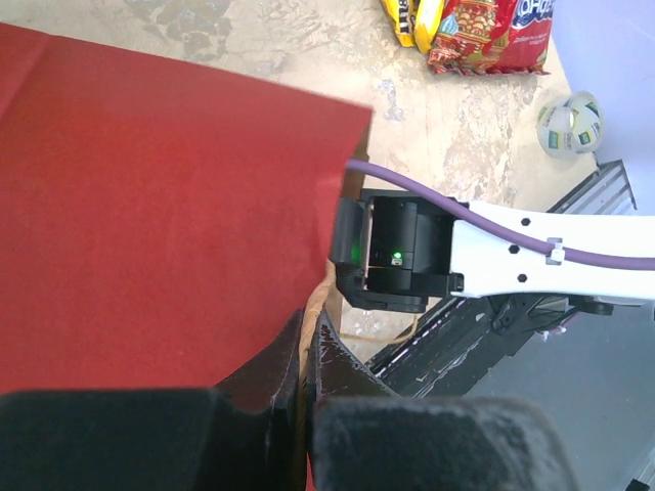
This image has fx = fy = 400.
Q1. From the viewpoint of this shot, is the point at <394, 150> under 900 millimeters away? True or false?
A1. True

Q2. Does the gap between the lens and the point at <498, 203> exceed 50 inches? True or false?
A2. False

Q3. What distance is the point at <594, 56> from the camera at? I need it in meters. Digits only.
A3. 0.649

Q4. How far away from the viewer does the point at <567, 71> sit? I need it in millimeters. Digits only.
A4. 692

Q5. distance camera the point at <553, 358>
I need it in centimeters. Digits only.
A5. 63.0

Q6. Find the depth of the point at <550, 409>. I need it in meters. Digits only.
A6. 0.627

